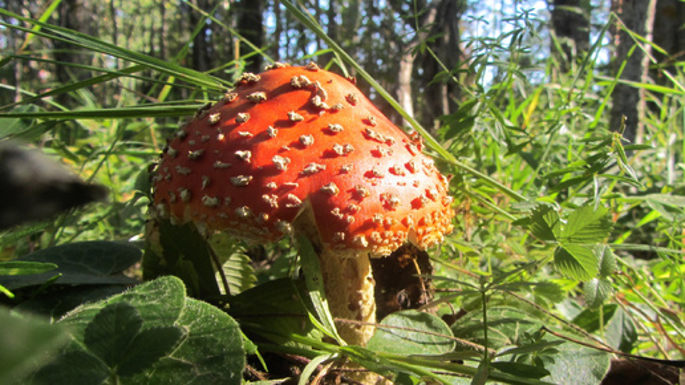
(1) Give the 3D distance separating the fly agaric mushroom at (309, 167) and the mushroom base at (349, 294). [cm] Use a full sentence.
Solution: The distance of the fly agaric mushroom at (309, 167) from the mushroom base at (349, 294) is about 5.7 cm.
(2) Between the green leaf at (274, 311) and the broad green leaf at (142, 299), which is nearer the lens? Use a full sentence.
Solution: In this photo, of the broad green leaf at (142, 299) and the green leaf at (274, 311), the one closer to the camera is the broad green leaf.
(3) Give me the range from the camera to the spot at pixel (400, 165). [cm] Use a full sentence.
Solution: Along the camera's viewing axis, the spot at pixel (400, 165) is 22.5 cm out.
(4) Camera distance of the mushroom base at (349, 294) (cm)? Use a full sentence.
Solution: Measured from the camera, the mushroom base at (349, 294) is 24.3 cm away.
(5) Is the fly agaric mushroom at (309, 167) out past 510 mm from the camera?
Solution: no
